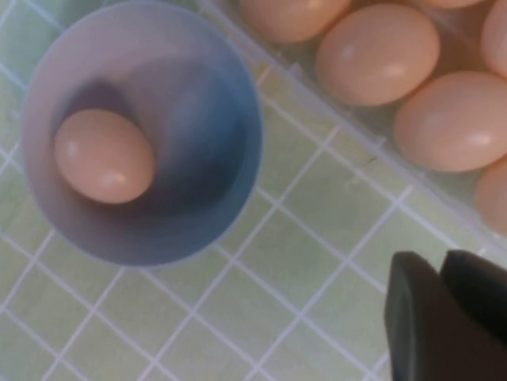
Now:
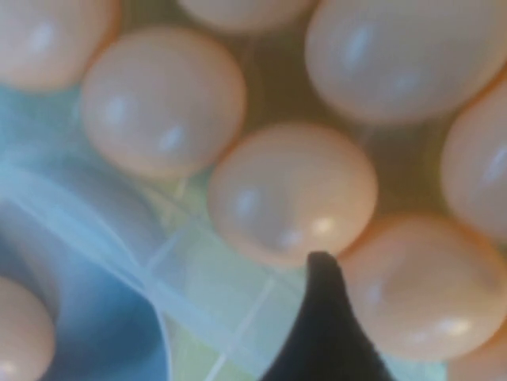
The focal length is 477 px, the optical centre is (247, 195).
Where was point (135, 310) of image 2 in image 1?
[212, 166]
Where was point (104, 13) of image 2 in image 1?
out of view
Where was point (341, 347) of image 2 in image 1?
on the gripper
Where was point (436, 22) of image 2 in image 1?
out of view
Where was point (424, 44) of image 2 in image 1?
out of view
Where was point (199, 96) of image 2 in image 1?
out of view
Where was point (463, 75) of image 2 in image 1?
out of view
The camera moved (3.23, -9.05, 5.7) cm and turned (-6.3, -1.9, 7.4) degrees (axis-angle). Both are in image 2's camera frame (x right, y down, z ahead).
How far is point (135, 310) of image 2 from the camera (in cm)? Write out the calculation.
Same point in image 1: (212, 166)
Lens distortion: small
Without the rotation = (212, 166) rotated by (6.3, 1.9, -7.4) degrees = (221, 117)
Parallax in y = 117 - 310 = -193 px
Pixels from centre = 117 - 195 = -78 px
Depth = (focal length * move down - pixels from centre * move ahead) / parallax = (477 * (-9.05) - (-78) * 5.7) / (-193) = (-4316.85 - (-444.6)) / (-193) = -3872.25 / (-193) = 20.1 cm
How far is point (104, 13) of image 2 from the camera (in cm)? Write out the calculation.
Same point in image 1: out of view, so can't triangulate
Depth ≈ 13.8 cm
